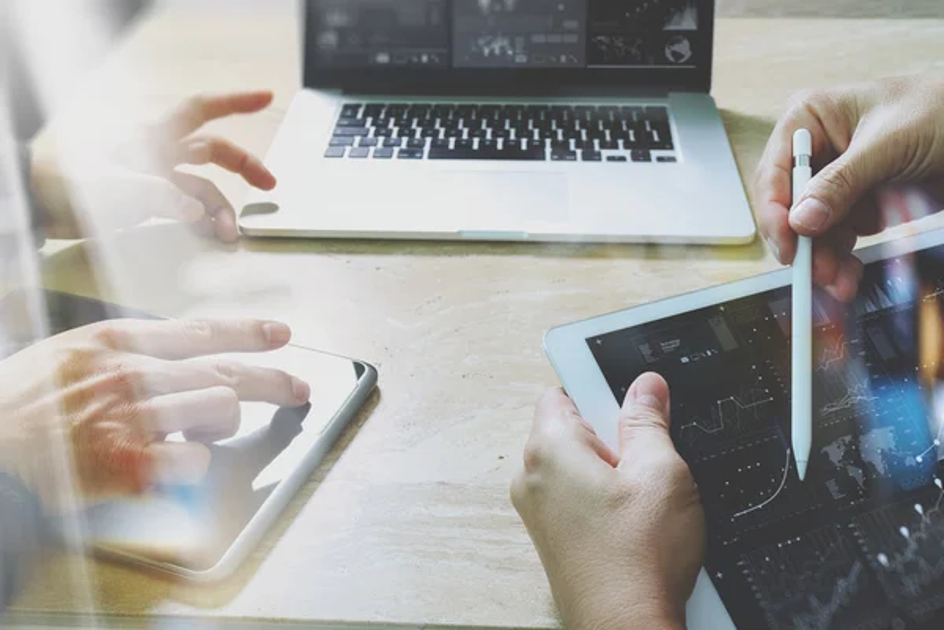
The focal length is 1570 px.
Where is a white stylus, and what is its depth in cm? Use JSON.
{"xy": [803, 312], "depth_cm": 89.0}
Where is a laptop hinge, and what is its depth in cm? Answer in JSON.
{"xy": [512, 93], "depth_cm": 116.5}
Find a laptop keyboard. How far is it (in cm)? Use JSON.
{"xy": [504, 131], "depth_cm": 112.9}
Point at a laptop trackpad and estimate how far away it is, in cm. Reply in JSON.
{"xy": [504, 197], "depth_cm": 107.3}
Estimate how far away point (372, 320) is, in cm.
99.9
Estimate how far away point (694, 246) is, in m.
1.041
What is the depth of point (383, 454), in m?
0.916
